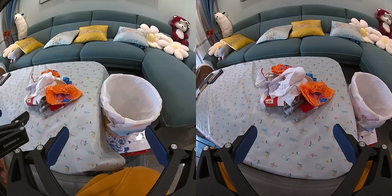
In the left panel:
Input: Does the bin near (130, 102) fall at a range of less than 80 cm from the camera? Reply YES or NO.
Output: YES.
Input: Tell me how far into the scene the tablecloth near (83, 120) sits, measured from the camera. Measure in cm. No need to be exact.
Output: 30
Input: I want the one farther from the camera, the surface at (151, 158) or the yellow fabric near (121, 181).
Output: surface at (151, 158)
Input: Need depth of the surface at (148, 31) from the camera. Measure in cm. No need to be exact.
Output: 99
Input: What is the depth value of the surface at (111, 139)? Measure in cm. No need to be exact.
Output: 47
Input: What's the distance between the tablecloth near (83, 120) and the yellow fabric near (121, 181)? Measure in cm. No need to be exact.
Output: 22
